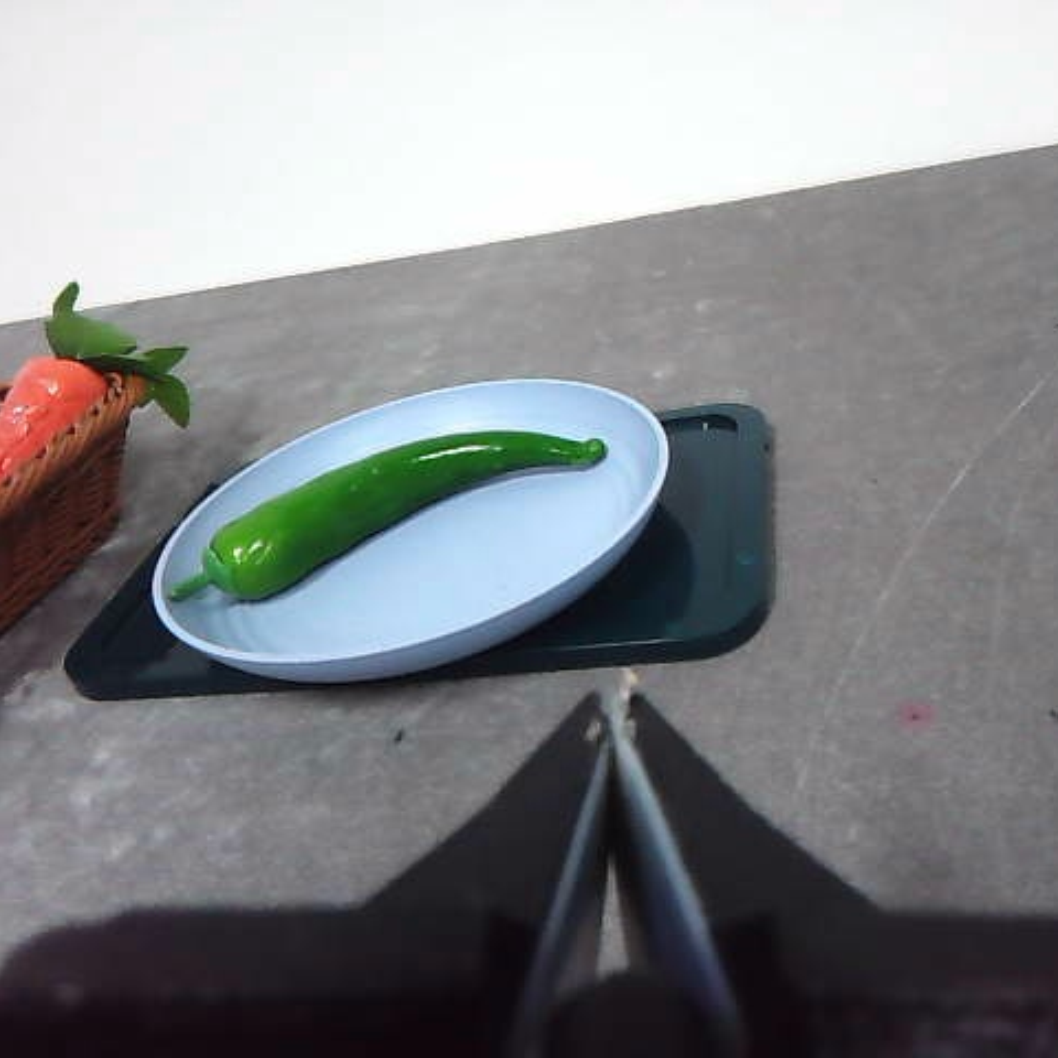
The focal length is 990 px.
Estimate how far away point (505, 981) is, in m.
0.064
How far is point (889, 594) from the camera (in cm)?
32.3
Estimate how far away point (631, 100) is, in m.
0.672
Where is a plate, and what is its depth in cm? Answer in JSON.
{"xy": [486, 563], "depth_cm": 37.8}
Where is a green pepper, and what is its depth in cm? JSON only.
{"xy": [270, 549], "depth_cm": 37.3}
